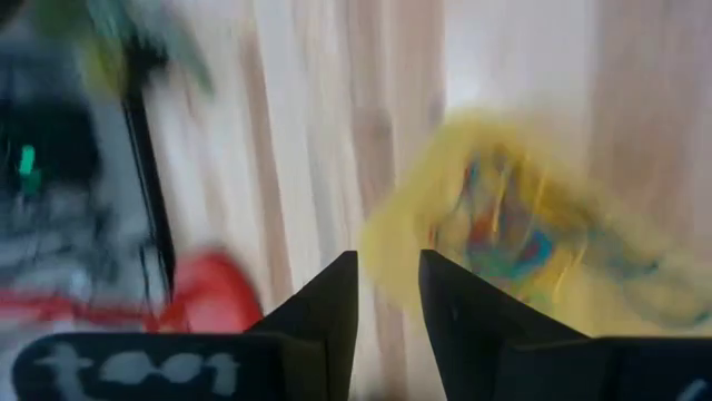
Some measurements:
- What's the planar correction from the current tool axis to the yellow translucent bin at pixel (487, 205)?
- Move 8.1 cm right and 3.3 cm down.
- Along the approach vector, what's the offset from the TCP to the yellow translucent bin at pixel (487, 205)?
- I'd say 14.3 cm.
